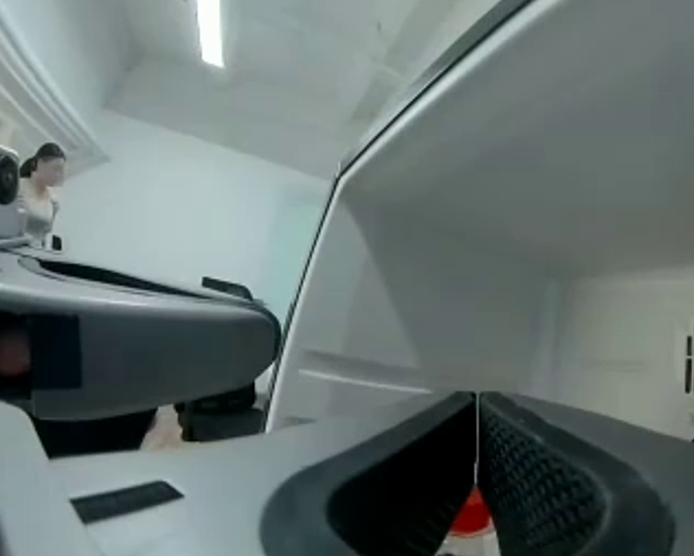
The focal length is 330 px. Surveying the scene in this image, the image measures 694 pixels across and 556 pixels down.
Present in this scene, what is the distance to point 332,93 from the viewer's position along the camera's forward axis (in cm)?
367.2

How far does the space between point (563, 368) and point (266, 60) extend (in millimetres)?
4060

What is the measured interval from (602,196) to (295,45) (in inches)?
146.36

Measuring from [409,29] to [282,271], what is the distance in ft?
9.040

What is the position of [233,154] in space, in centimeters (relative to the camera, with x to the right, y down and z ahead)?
(-135.0, -134.5, 383.1)

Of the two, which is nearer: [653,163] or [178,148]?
[653,163]

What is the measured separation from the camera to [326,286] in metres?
0.217

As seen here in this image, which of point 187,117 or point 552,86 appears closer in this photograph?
point 552,86

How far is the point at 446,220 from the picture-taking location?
0.209 meters

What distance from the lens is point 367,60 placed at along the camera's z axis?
2927mm

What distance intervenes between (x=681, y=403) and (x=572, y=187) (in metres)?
0.165

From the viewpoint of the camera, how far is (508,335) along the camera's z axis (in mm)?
248

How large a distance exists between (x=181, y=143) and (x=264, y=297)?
1.951 metres

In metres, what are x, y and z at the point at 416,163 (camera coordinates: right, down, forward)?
(0.032, -0.056, 0.156)

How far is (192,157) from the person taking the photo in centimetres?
373.5

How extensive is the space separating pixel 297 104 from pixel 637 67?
4498 millimetres

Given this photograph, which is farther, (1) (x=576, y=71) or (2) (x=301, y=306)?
(2) (x=301, y=306)

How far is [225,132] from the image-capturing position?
3.814m

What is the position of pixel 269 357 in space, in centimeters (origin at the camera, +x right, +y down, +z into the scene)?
(-3.0, 2.9, 13.2)

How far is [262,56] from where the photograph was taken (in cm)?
326.6

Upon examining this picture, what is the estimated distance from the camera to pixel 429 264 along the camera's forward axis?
232 millimetres

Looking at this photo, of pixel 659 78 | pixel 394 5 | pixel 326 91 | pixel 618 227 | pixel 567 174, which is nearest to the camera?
pixel 659 78

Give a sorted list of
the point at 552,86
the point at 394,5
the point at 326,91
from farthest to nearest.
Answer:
the point at 326,91, the point at 394,5, the point at 552,86
